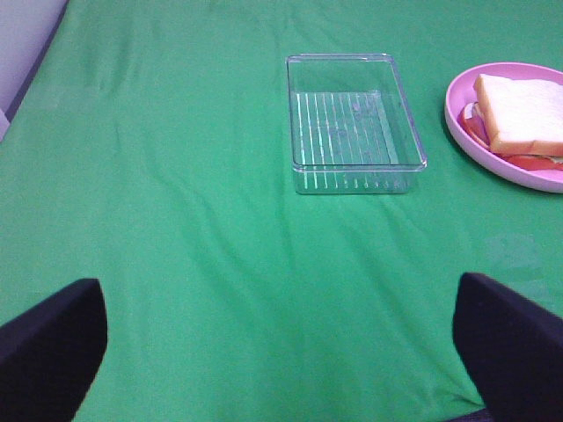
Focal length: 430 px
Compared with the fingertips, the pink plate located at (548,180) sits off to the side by eleven inches to the right.
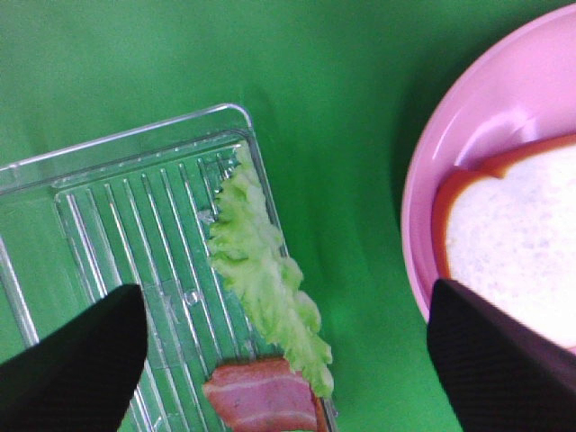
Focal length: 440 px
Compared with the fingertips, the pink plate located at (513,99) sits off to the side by five inches to the right.
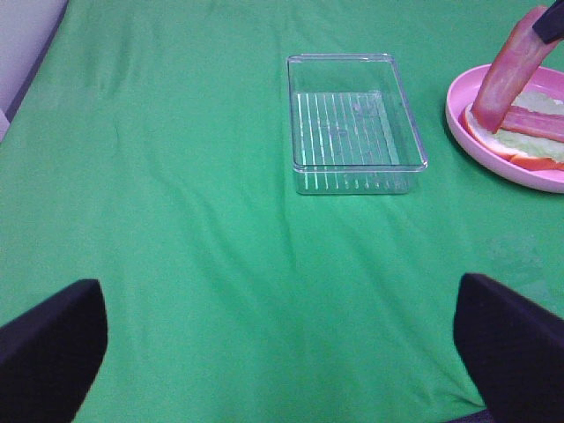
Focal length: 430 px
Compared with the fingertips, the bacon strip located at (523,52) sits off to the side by ten inches to the right.
